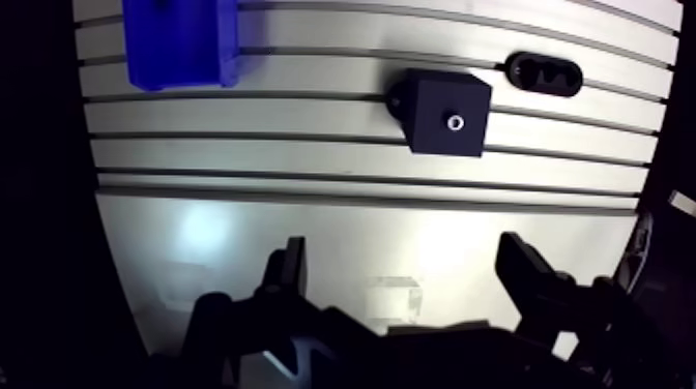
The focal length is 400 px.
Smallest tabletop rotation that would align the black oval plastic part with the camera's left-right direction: 3°
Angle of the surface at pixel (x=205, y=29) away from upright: 89°
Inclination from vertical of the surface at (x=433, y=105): 87°
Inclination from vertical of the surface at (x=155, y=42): 5°
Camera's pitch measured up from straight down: 25°
